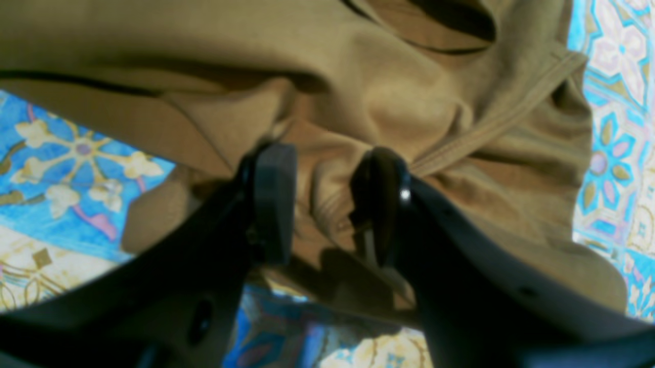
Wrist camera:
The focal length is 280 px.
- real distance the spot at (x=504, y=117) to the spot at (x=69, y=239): 7.6 inches.
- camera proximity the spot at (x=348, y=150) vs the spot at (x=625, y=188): The spot at (x=348, y=150).
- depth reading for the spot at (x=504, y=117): 4.9 inches.
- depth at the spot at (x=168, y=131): 4.3 inches.
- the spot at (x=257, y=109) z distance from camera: 4.2 inches.
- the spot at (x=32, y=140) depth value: 4.4 inches.
